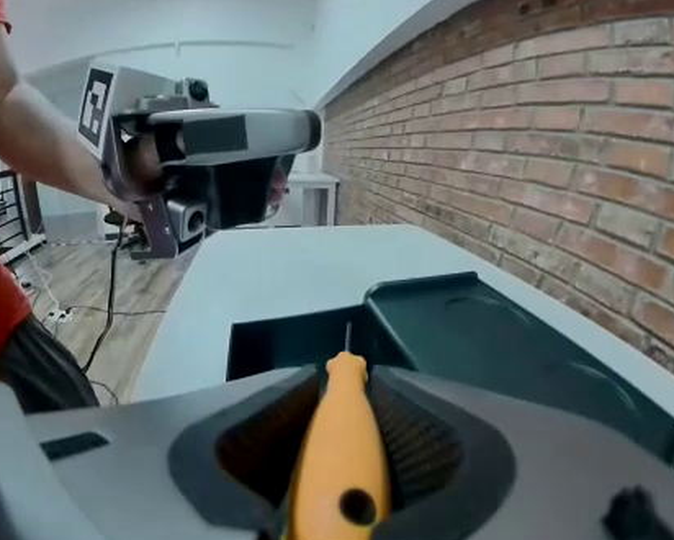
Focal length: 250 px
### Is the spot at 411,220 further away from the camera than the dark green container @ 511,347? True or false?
true

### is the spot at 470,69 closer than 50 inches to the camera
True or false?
true

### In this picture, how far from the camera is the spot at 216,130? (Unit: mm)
approximately 119 millimetres

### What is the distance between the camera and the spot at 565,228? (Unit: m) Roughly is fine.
approximately 0.39 metres

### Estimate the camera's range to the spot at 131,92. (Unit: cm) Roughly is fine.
approximately 11 centimetres

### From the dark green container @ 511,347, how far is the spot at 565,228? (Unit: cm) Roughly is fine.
approximately 42 centimetres

